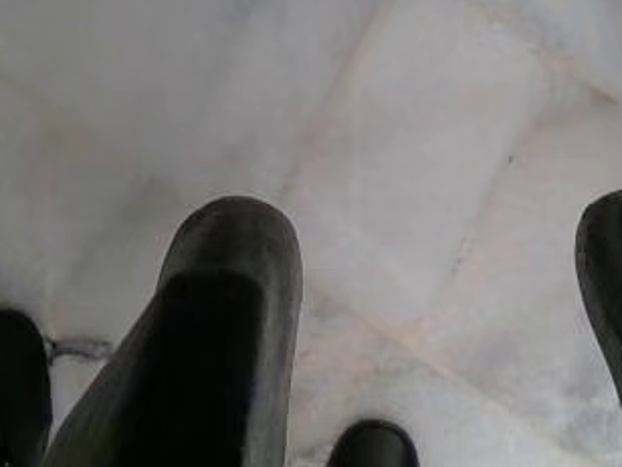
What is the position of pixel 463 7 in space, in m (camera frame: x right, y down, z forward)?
(0.125, -0.185, 0.658)

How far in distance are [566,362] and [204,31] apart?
39.4 centimetres

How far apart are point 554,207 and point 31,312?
43.1 cm

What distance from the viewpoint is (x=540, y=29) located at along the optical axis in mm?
652

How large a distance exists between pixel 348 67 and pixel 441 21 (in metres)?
0.085

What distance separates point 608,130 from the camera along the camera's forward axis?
0.643 metres

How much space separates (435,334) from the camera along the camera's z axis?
64.4 centimetres

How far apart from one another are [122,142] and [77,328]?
6.16 inches

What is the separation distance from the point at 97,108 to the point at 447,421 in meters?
0.380

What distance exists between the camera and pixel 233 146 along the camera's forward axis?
668 millimetres

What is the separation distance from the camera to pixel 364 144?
0.658 m

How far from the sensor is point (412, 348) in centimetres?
64.4

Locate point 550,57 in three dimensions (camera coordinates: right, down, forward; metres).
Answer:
(0.193, -0.141, 0.650)

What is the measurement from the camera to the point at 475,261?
2.114 ft

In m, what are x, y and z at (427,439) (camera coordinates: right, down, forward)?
(0.090, 0.159, 0.639)

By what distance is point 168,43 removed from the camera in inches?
26.67

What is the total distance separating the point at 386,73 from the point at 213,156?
15.7cm

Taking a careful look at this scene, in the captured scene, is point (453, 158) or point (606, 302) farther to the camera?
point (453, 158)

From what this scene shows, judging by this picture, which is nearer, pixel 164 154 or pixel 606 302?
pixel 606 302

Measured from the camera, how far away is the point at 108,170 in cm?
67.6
